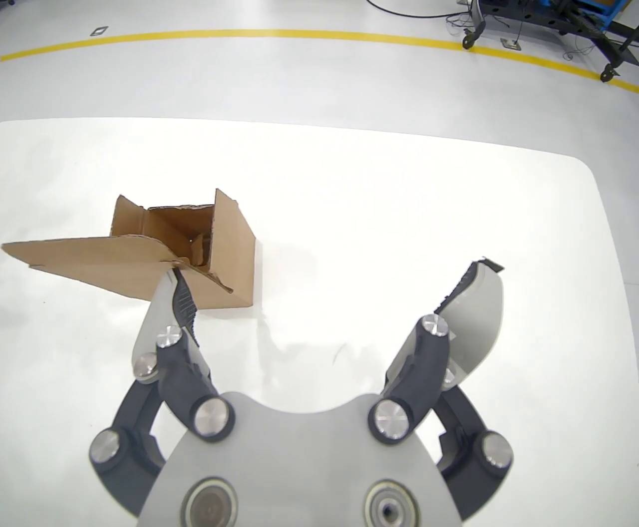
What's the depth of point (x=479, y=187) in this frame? 29.9 centimetres
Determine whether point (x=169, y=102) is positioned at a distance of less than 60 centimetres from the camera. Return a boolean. false
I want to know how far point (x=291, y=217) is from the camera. 29.4 centimetres
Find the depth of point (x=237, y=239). 21.2 centimetres
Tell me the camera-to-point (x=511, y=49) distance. 137.8 centimetres
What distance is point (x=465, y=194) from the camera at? 29.7 centimetres
